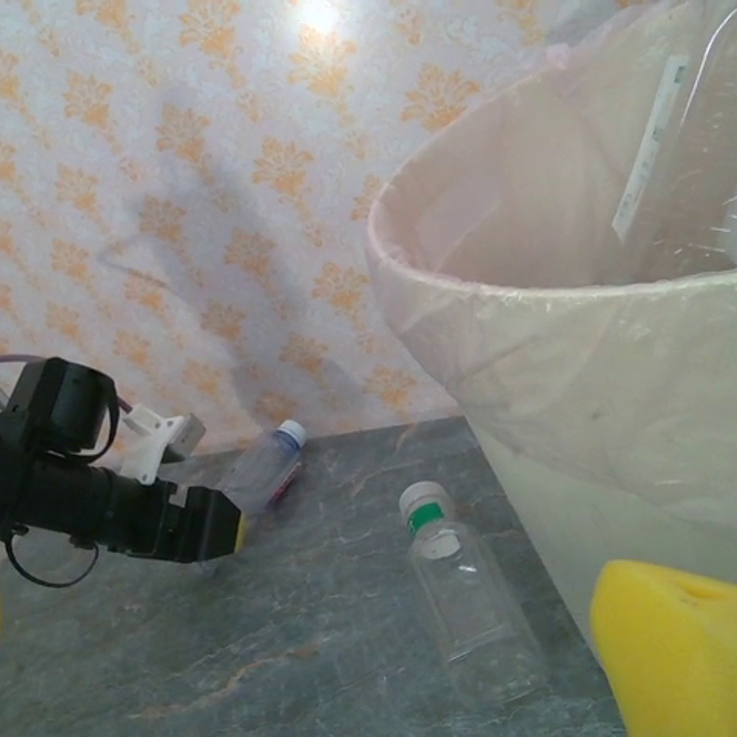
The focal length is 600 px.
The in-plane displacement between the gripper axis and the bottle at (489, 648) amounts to 11.6 cm to the right and 23.2 cm down.
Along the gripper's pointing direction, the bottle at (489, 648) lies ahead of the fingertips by 17.3 cm.
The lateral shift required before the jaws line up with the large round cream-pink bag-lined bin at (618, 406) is 8.8 cm to the right.
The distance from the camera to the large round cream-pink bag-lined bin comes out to 16.2 cm.
